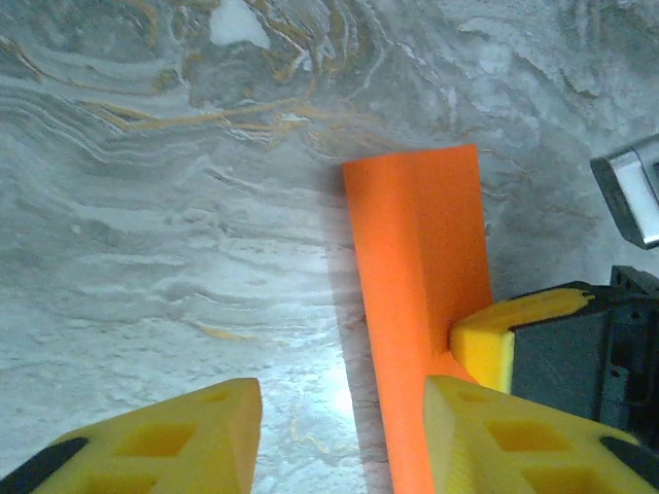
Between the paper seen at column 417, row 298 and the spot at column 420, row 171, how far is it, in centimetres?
5.9
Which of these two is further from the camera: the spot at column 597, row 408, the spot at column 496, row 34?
spot at column 496, row 34
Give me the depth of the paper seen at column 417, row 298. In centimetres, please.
19.2
